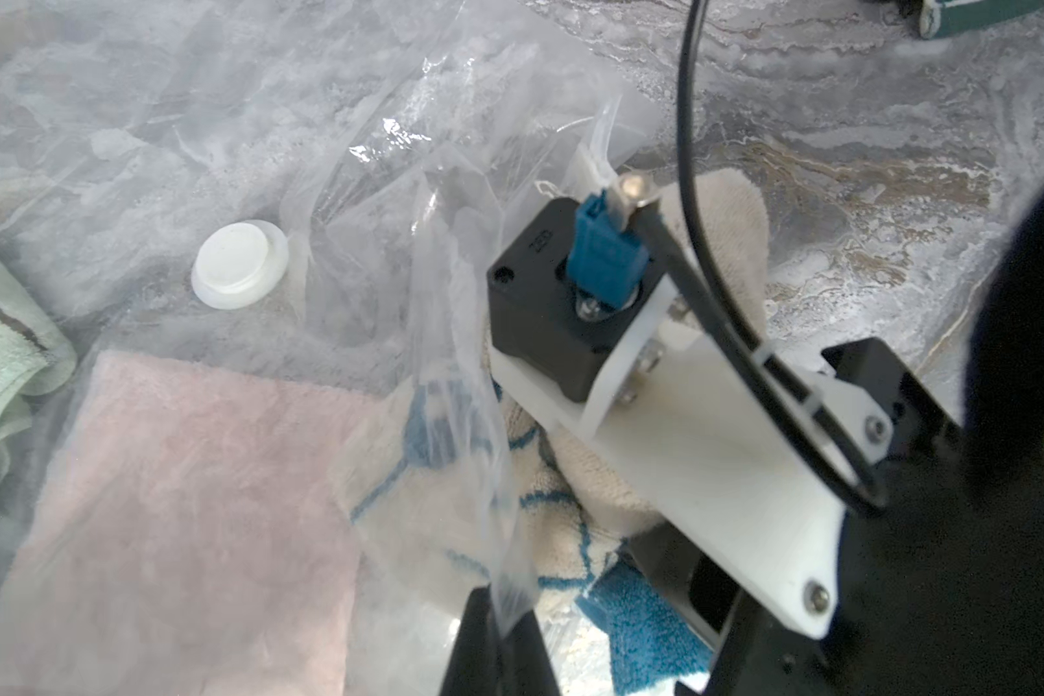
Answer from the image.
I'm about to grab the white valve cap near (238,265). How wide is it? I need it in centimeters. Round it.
approx. 6 centimeters
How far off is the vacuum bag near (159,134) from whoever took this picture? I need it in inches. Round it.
approx. 11 inches
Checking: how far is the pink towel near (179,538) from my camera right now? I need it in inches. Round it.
approx. 9 inches
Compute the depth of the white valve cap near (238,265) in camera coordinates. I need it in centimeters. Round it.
approx. 25 centimeters
